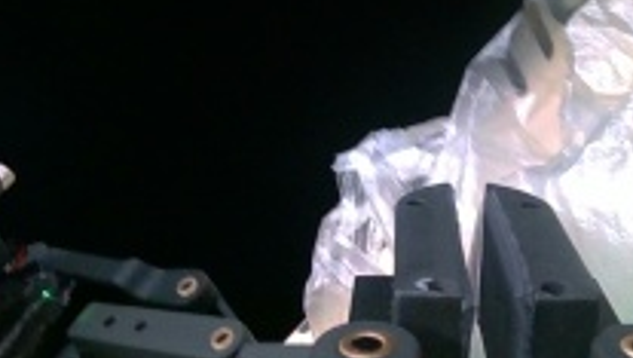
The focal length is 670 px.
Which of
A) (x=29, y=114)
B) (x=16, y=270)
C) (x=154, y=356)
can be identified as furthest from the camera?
(x=29, y=114)

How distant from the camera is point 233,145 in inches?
42.22

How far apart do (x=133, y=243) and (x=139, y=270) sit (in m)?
0.909

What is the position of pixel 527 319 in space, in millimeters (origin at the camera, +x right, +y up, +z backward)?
(25, -17, -76)

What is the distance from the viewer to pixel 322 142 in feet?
3.666

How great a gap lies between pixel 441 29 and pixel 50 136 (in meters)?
0.631

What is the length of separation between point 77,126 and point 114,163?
74mm

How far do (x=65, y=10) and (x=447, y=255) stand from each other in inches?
36.64

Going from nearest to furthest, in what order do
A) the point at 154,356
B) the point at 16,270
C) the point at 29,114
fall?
the point at 154,356 → the point at 16,270 → the point at 29,114

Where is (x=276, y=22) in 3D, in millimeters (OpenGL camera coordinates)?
(-56, 238, -1035)

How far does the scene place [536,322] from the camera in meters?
0.075

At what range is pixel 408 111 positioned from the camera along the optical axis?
1.147 m

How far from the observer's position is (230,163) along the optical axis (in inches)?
42.49

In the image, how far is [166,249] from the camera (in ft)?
3.511

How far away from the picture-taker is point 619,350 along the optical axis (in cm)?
6.8

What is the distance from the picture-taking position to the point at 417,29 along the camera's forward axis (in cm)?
111.1

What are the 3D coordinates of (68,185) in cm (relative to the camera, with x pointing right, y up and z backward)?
(-34.9, -0.9, -100.3)

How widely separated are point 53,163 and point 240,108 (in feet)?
0.901

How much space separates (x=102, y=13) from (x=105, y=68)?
2.96 inches

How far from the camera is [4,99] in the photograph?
3.051 feet

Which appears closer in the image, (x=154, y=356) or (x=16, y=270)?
(x=154, y=356)

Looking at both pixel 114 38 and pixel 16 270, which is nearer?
pixel 16 270
